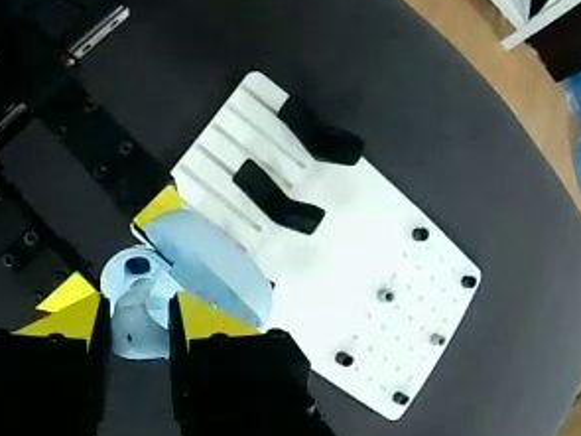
the camera and the light-blue earbud case @ (132, 275) more than 7.7 cm apart?

yes

Can you tell how far the white stand board @ (375, 259) is from the camera, in centimetres? Digits only.

34.1

Is the spot at pixel (388, 60) nearer to the point the photo was taken from than the spot at pixel (314, 338)?

no

If I'm looking through this camera, how far away is the spot at pixel (329, 354), in centimetres? Digits only.

32.4

How far would I have to move to get from the white stand board @ (375, 259) to the light-blue earbud case @ (132, 275) in a straight line, in centimetres? Digits only.

24.7

Are the camera and the spot at pixel (58, 221) separated by more than 20 cm?

yes

How far is the spot at pixel (487, 141) from me, looking through this camera, in centimetres? Digits only.

40.8

